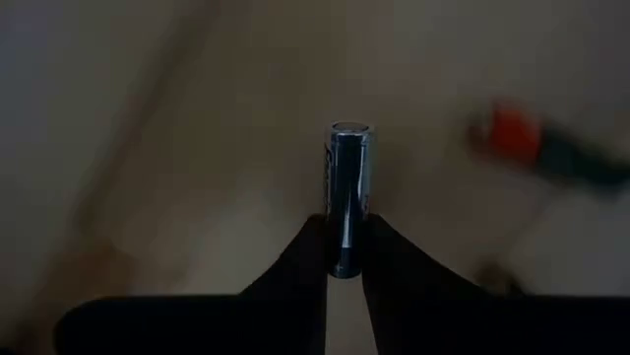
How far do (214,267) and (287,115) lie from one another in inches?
2.46

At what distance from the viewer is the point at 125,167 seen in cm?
10.7

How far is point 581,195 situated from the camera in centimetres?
11.5

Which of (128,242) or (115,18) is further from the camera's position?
(128,242)

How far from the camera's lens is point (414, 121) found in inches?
4.16

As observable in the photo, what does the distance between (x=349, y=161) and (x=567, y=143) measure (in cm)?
7.3

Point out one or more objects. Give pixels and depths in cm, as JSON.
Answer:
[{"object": "silver-grey battery", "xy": [348, 187], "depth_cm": 8.8}]

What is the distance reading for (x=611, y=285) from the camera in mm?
126

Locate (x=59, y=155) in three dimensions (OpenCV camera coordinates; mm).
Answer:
(-86, -8, 105)

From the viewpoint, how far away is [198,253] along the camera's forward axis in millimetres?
117

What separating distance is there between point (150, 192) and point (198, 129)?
0.094 feet

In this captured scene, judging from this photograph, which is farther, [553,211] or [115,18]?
[553,211]

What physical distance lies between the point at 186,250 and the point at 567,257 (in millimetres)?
145

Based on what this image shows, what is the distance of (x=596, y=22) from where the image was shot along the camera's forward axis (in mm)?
99

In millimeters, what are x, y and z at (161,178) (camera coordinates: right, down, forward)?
(-53, -1, 109)

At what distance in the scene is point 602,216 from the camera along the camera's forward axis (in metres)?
0.117

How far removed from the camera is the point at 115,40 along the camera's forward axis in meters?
0.096
